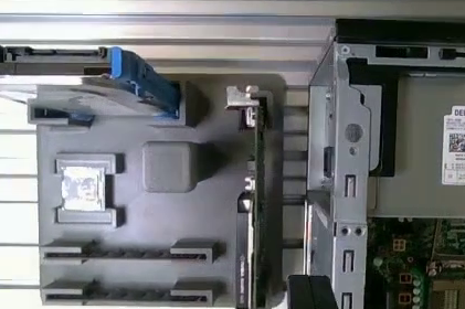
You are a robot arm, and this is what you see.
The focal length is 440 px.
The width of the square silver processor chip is 1.4 inches.
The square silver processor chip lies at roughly 14.5 inches from the camera.
